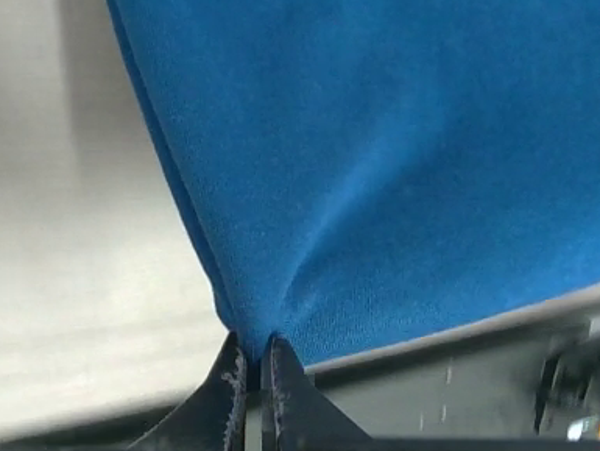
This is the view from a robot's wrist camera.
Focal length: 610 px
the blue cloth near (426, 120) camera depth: 22.4 centimetres.
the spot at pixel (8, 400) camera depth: 21.9 centimetres.
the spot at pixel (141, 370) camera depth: 24.6 centimetres.
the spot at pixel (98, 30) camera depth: 20.1 centimetres.
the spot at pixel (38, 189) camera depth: 20.4 centimetres.
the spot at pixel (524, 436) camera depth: 42.3 centimetres.
